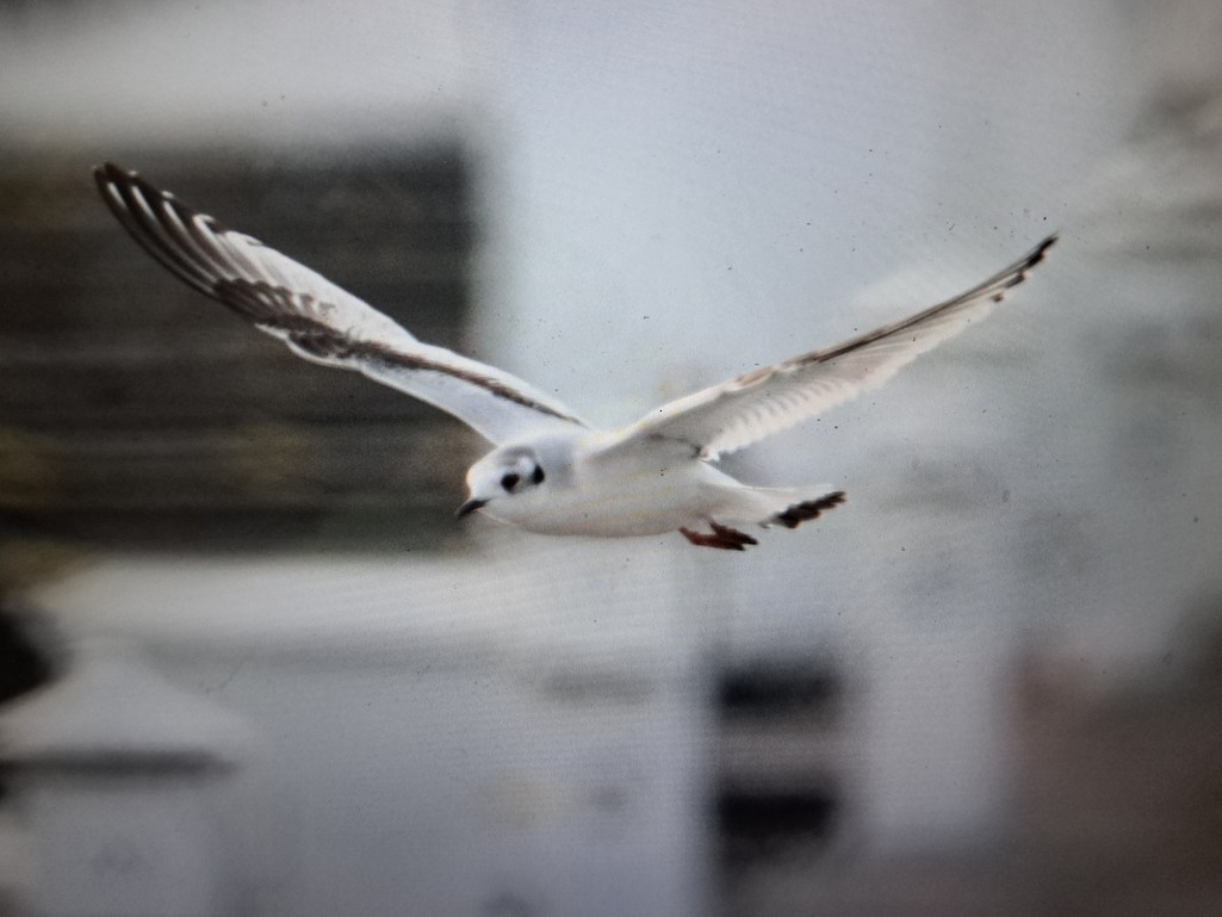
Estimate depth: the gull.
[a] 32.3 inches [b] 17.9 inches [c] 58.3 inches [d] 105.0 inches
[a] 32.3 inches
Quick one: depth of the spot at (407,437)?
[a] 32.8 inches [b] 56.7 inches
[a] 32.8 inches
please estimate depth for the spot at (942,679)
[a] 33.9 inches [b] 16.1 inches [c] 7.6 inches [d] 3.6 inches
[a] 33.9 inches
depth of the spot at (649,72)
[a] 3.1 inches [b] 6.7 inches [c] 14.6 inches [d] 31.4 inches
[d] 31.4 inches
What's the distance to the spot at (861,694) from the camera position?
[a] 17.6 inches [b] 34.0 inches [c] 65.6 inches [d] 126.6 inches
[b] 34.0 inches
